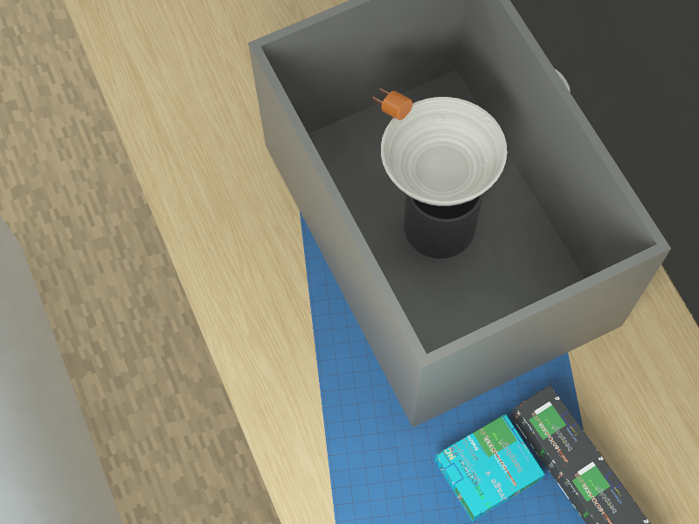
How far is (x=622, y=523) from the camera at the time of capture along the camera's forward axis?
1.149m

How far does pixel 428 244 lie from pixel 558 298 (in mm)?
248

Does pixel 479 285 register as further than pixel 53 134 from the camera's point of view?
No

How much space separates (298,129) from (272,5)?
0.373 metres

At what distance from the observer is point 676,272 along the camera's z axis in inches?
74.99

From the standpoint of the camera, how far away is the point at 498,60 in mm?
1246

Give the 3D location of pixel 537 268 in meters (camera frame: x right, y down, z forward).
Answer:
(0.212, 0.007, 1.292)

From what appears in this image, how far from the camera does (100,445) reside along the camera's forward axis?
83.63 inches

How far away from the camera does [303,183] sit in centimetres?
121.0

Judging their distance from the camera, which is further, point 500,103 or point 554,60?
point 554,60

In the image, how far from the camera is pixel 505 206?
4.335 ft

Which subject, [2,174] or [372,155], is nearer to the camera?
[372,155]

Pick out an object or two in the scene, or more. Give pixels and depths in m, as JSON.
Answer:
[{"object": "bowl", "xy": [444, 151], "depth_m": 1.230}]

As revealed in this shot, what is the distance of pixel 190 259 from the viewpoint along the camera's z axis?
1.305 m

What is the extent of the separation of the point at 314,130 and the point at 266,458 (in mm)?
394

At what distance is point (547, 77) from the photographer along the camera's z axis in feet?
3.737

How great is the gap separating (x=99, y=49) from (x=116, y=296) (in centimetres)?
89.8

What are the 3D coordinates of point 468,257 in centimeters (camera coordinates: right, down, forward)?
(13.5, -0.5, 129.8)
